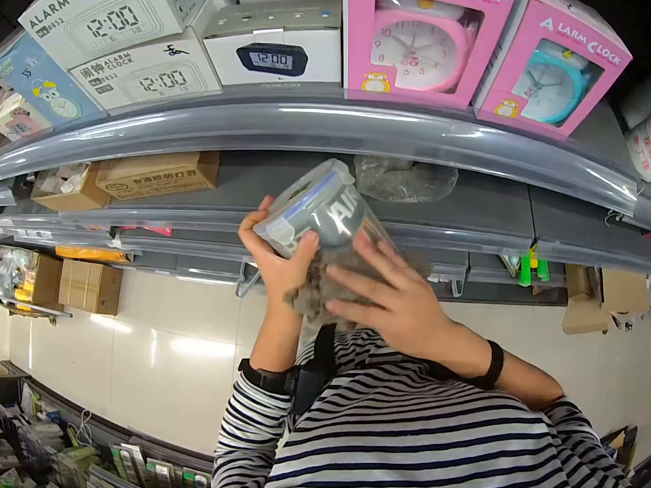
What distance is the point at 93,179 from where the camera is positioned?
0.491 meters

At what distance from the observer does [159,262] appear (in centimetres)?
127.4

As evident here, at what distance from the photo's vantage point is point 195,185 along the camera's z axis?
0.541 m

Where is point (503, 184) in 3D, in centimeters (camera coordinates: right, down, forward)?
(35.3, -12.1, 51.9)

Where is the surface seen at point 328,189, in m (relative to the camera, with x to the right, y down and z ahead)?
(0.003, -0.056, 0.311)

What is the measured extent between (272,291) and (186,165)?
30.5cm

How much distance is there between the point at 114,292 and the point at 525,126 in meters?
1.663

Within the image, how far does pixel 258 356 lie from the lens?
1.121 feet

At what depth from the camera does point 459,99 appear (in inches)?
8.97

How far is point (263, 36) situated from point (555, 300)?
1560 millimetres

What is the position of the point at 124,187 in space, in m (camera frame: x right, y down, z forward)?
(-0.407, -0.121, 0.513)

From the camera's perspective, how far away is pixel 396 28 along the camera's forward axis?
18.6 cm

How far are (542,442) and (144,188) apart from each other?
72.6 cm

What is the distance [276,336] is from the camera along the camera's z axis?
1.104 ft

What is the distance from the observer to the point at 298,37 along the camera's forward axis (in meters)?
0.192

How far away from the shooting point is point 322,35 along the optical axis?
18.9cm

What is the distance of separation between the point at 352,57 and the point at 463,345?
1.017ft
